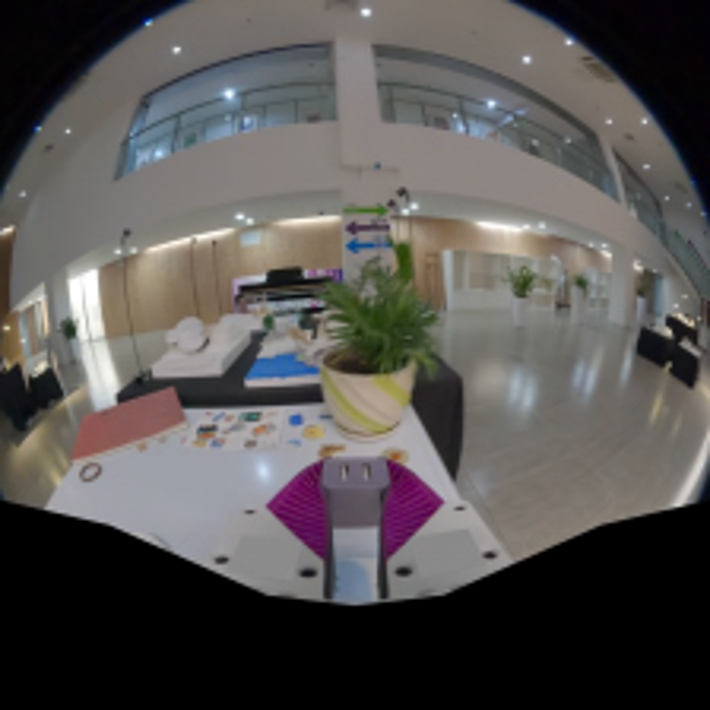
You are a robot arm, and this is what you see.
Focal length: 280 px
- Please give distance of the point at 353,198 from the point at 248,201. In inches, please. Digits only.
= 56.4
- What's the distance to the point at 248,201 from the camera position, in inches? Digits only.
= 124.8
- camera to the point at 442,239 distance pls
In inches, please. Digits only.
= 213.5
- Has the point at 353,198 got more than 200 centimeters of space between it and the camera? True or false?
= true
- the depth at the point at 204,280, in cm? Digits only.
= 500.5
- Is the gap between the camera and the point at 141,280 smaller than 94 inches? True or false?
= false
